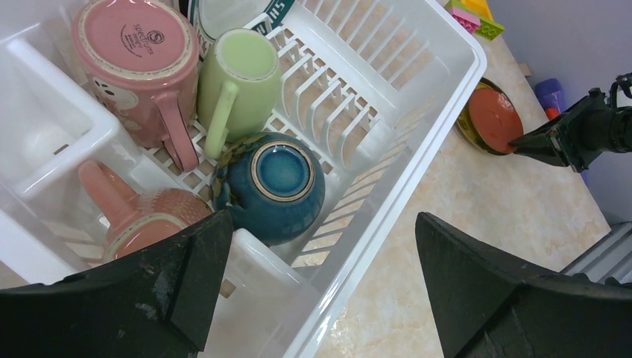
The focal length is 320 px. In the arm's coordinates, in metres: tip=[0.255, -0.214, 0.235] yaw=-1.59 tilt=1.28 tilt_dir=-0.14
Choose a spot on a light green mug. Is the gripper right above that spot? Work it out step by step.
Light green mug: pixel (240, 74)
Where the gripper would land: (267, 256)
Offset right in the picture: about -0.037 m
Offset up in the picture: about 0.149 m
Picture right, in the arm's axes = (cos(yaw), sin(yaw)) = (cos(-1.59), sin(-1.59)) = (-0.019, -1.000)
Picture up, in the arm's axes = (-sin(yaw), cos(yaw)) = (1.000, -0.019)
Move = offset right * picture right + offset up * picture up = -0.037 * (-0.019, -1.000) + 0.149 * (1.000, -0.019) = (0.150, 0.034) m
Goal = tip + move = (0.255, -0.214) + (0.150, 0.034) = (0.405, -0.180) m
Distance to move = sqrt(0.150^2 + 0.034^2) = 0.154 m
Lined up (within 0.02 m)? 0.154 >= 0.02, so no
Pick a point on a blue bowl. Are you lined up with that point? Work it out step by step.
Blue bowl: pixel (268, 182)
Where the gripper would land: (267, 256)
Offset right in the picture: about 0.003 m
Offset up in the picture: about 0.070 m
Picture right, in the arm's axes = (cos(yaw), sin(yaw)) = (cos(-1.59), sin(-1.59)) = (-0.019, -1.000)
Picture up, in the arm's axes = (-sin(yaw), cos(yaw)) = (1.000, -0.019)
Move = offset right * picture right + offset up * picture up = 0.003 * (-0.019, -1.000) + 0.070 * (1.000, -0.019) = (0.070, -0.004) m
Goal = tip + move = (0.255, -0.214) + (0.070, -0.004) = (0.325, -0.218) m
Distance to move = sqrt(0.070^2 + (-0.004)^2) = 0.070 m
Lined up (within 0.02 m)? 0.070 >= 0.02, so no
